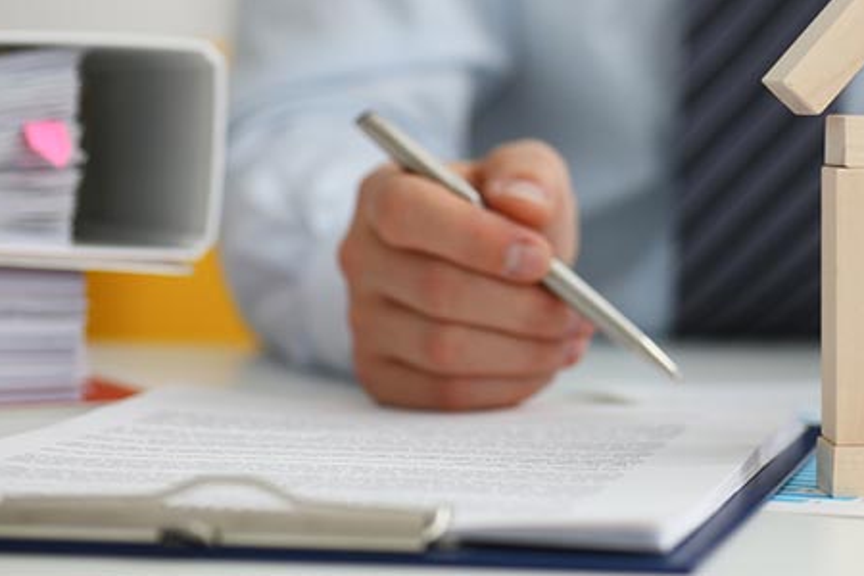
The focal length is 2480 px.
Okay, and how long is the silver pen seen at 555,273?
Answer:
Roughly 136 millimeters.
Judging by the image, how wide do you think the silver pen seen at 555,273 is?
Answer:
Roughly 10 millimeters.
